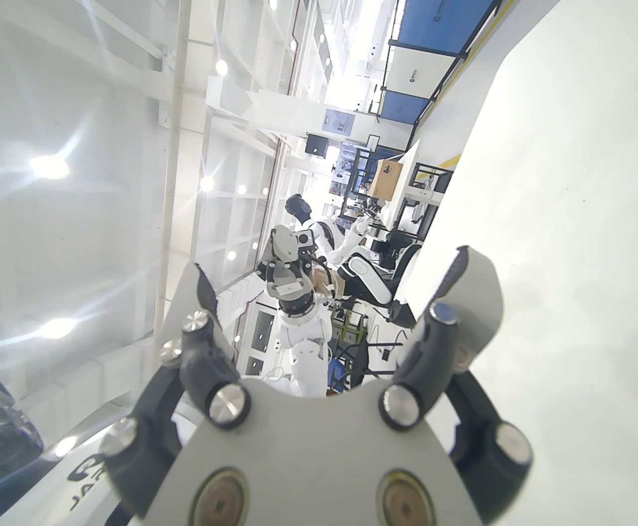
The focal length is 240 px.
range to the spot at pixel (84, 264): 2.86 m
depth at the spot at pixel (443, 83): 3.63 m
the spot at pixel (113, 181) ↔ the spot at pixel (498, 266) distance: 4.11 m
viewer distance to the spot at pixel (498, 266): 0.30 m
